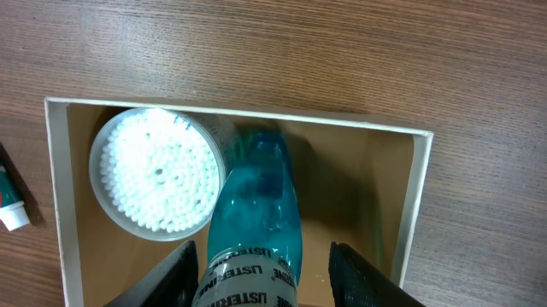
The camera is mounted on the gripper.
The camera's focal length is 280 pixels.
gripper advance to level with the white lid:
13.3 centimeters
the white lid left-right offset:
23.9 centimeters left
